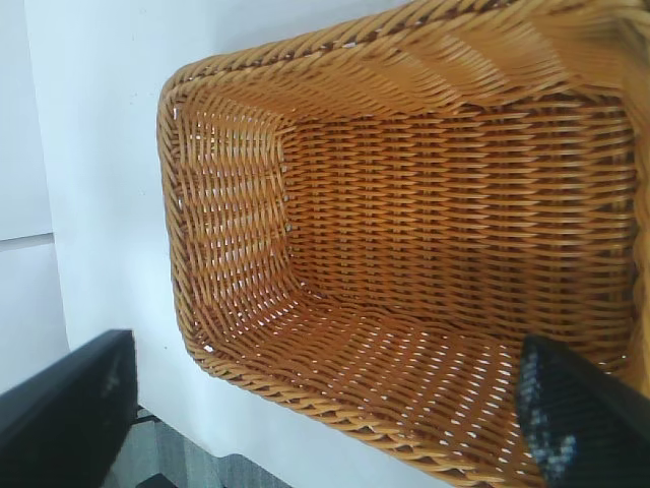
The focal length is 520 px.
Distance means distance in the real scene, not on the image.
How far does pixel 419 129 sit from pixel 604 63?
0.339 feet

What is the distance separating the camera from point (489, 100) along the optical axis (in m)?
0.25

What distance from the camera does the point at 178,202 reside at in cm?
32.7

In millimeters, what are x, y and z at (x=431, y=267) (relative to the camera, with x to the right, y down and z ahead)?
(59, 20, 300)

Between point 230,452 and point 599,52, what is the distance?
0.45 m

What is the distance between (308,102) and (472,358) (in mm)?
165

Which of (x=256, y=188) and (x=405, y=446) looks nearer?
(x=405, y=446)

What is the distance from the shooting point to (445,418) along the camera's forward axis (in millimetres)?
234

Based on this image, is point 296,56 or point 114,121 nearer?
point 296,56

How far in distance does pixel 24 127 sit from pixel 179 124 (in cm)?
46.5

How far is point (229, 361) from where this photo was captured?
0.32 meters

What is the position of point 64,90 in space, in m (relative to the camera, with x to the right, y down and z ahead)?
(-0.301, -0.161, 0.601)

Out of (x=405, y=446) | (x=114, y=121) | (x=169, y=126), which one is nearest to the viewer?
(x=405, y=446)

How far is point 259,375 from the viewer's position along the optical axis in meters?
0.29

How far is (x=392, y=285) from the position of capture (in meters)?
0.32

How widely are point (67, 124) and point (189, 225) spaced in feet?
1.22

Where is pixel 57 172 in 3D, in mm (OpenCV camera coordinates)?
(-336, -75, 654)

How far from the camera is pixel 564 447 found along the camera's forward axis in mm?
103

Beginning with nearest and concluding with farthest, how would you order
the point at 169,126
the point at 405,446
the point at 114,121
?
the point at 405,446 < the point at 169,126 < the point at 114,121

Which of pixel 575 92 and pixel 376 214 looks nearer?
pixel 575 92

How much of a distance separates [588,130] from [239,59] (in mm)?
169

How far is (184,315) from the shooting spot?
0.34m

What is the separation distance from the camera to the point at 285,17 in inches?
13.60
